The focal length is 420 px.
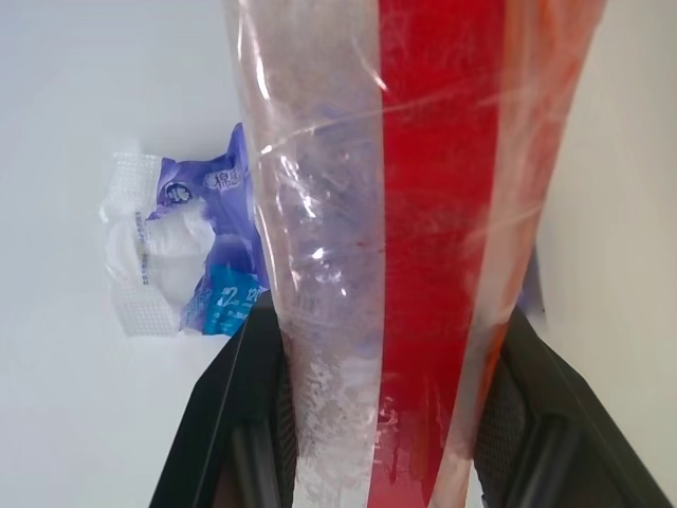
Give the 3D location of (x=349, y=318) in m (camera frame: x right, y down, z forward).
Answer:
(0.001, 0.009, 0.062)

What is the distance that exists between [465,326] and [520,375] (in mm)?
11

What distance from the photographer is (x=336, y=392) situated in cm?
6.8

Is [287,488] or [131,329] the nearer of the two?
[287,488]

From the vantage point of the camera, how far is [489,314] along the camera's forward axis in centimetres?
6.3

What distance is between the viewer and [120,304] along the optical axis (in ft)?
1.695

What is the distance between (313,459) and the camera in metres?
0.077

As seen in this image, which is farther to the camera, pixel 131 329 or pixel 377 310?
pixel 131 329

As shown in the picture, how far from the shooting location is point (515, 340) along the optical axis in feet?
0.222

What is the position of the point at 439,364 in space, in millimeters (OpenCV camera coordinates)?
(15, 17, 64)

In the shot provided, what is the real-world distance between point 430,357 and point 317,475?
3.6cm

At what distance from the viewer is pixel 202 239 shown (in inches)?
21.23

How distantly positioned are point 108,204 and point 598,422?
57.7cm

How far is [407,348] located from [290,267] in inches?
0.85

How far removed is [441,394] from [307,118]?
0.047 m

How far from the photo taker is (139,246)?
0.535 m

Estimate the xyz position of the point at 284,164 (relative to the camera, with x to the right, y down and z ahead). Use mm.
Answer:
(-8, -13, 62)

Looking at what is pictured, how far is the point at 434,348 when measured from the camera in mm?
62

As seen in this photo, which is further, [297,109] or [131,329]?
[131,329]

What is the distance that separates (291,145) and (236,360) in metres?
0.035

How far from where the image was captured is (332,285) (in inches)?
2.42
